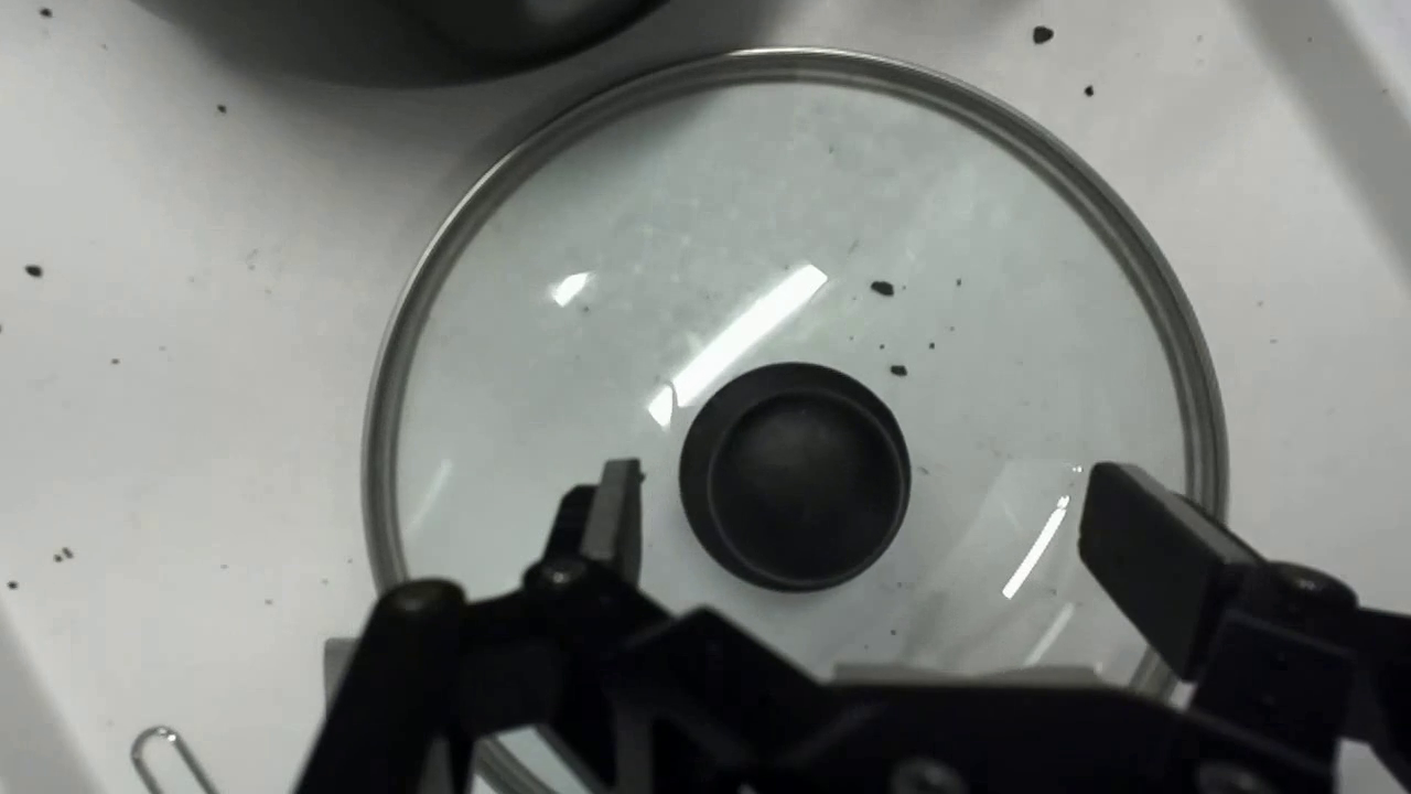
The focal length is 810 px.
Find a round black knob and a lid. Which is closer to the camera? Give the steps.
Round black knob: pixel (796, 467), depth ≈ 19.2 cm
Lid: pixel (790, 207), depth ≈ 24.9 cm
Comparison: 19.2 < 24.9
Closer: round black knob
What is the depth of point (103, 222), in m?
0.26
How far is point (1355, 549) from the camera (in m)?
0.24
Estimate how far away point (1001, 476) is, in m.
0.24
